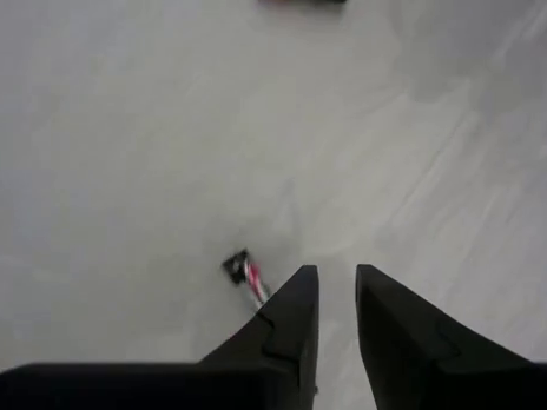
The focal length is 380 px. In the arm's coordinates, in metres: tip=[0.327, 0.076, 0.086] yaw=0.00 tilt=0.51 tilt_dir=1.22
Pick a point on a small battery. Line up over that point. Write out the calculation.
Small battery: at (248, 273)
Where the gripper would land: (288, 274)
Error right in the picture ~ -0.020 m
Error up in the picture ~ 0.001 m
Picture right, in the arm's axes = (cos(yaw), sin(yaw)) = (cos(0.00), sin(0.00)) = (1.000, 0.000)
Picture up, in the arm's axes = (-sin(yaw), cos(yaw)) = (0.000, 1.000)
Move = error right * picture right + error up * picture up = -0.020 * (1.000, 0.000) + 0.001 * (0.000, 1.000) = (-0.020, 0.001) m
Goal = tip + move = (0.327, 0.076) + (-0.020, 0.001) = (0.307, 0.077) m
Distance to move = sqrt((-0.020)**2 + 0.001**2) = 0.02002 m
Lined up already (within 0.02 m)? 0.02002 >= 0.02, so no
